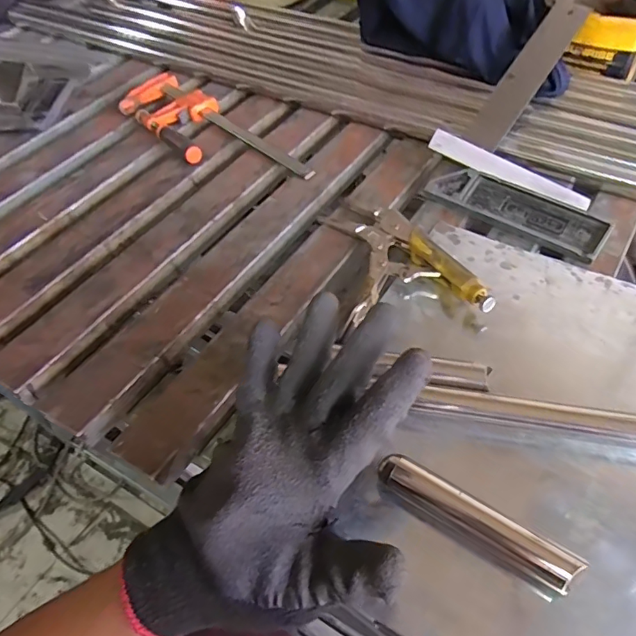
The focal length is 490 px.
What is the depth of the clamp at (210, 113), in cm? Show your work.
Edge pixels: (158, 73), (305, 179)
Actual size ≈ 21.6 cm
Size in the image = sqrt((305 - 158)^2 + (179 - 73)^2) = 181 px
Distance = focal length * actual size / size in the image = 490 * 21.6 / 181 = 58.5 cm
